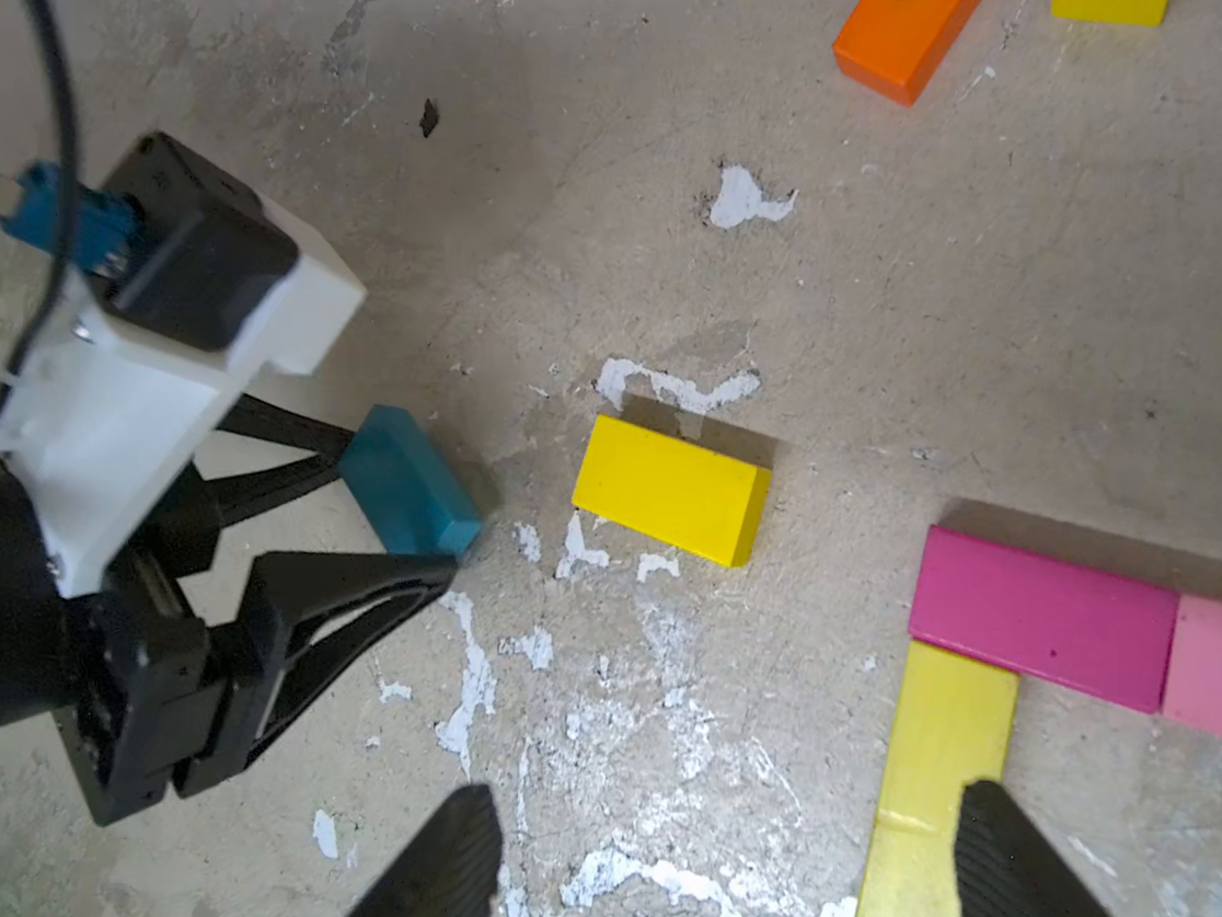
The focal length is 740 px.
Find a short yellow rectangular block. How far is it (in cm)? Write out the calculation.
Pixel: (676, 492)
Edges: (583, 462), (758, 522)
Size in the image = √((758 − 583)² + (522 − 462)²) = 185 px
Physical size ≈ 6.2 cm
Distance from the camera = focal length × physical size ÷ size in the image = 740 × 6.2 ÷ 185 = 24.8 cm
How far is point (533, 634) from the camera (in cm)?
26.2
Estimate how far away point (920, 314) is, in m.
0.227
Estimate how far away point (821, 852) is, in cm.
21.6
